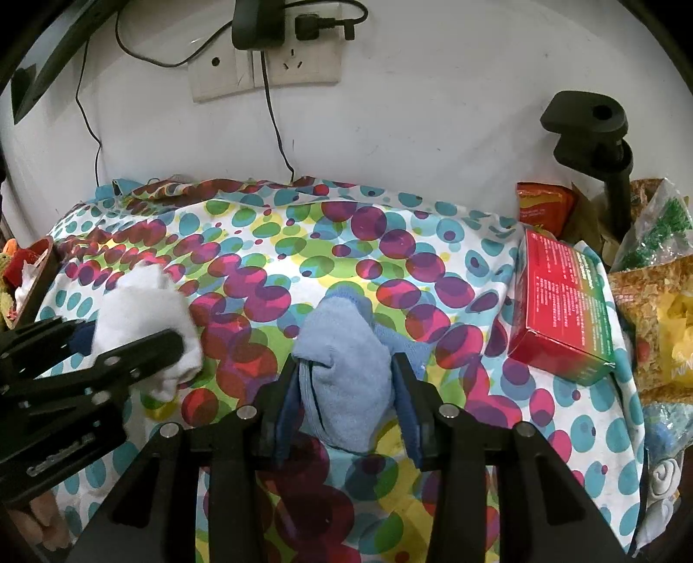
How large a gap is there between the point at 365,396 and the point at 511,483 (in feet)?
0.203

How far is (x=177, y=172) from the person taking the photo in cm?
28.9

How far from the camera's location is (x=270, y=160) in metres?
0.263

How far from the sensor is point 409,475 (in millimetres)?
95

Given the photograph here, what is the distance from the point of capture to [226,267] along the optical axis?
0.193 metres

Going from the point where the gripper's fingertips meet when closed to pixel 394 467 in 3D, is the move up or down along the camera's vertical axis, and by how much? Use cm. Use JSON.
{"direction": "down", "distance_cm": 4.2}

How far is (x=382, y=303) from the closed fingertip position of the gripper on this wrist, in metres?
0.054

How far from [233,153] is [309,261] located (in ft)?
0.617

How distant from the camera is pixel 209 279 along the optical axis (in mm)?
185

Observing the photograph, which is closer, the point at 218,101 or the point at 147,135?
the point at 218,101

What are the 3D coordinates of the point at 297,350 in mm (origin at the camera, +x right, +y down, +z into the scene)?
(-19, 23, 104)

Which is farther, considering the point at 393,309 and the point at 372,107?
the point at 372,107

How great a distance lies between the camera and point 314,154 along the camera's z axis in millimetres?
250

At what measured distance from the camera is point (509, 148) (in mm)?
194

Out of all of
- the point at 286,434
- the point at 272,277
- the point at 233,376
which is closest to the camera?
the point at 286,434

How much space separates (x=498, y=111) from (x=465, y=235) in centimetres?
13.0

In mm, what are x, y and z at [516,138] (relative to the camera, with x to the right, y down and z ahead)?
(164, -149, 184)

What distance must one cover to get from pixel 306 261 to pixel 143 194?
30.2 centimetres

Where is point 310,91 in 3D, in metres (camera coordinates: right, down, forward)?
(-0.034, -0.192, 0.198)

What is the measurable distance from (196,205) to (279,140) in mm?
110

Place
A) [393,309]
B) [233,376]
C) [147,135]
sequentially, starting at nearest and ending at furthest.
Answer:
[233,376] → [393,309] → [147,135]

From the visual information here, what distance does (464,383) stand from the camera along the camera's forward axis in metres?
0.117

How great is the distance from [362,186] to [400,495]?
0.256 m

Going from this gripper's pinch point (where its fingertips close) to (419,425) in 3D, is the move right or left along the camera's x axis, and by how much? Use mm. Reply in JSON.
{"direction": "right", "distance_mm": 22}

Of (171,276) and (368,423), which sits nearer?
(368,423)

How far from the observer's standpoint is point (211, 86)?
0.195 m

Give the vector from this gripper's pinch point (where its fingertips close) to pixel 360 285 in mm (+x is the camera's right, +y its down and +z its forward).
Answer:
(9, -42, 49)
